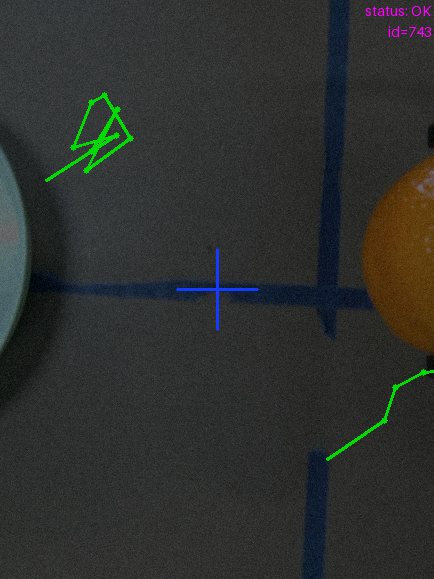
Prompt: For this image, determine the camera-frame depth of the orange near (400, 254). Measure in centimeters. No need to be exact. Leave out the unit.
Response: 15

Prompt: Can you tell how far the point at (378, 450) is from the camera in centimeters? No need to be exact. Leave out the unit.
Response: 19

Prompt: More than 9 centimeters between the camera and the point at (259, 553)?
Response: yes

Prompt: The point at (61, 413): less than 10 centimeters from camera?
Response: no

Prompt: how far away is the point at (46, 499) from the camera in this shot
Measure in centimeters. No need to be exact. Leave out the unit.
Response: 21

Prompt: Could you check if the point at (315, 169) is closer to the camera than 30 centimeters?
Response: yes

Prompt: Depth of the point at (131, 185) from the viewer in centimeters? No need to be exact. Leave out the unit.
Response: 21

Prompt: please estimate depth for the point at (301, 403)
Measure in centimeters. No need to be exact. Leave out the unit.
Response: 20

